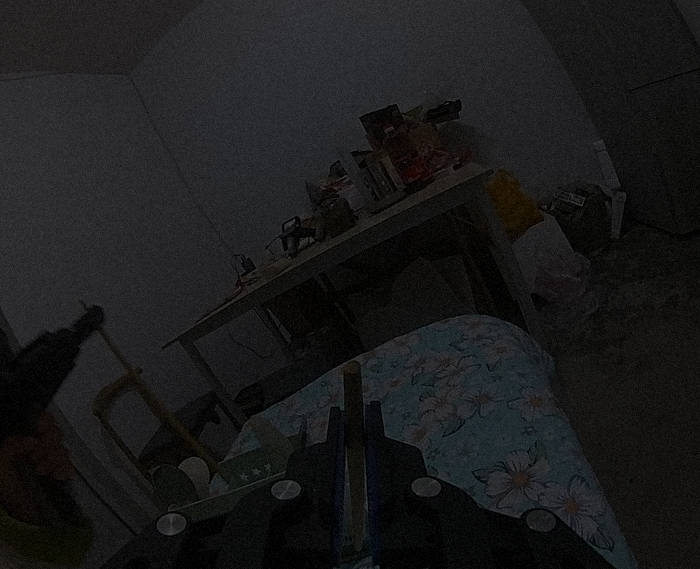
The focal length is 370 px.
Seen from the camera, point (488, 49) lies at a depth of 5.8 feet.
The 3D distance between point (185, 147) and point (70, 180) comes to 3.2 feet.
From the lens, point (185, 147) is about 7.9 feet away.
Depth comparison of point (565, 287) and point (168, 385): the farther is point (168, 385).
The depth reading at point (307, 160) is 7.3 feet.
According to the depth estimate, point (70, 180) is 5.2 feet from the camera.
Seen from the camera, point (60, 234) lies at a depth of 4.7 feet.
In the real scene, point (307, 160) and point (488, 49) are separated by 4.3 feet, point to point.
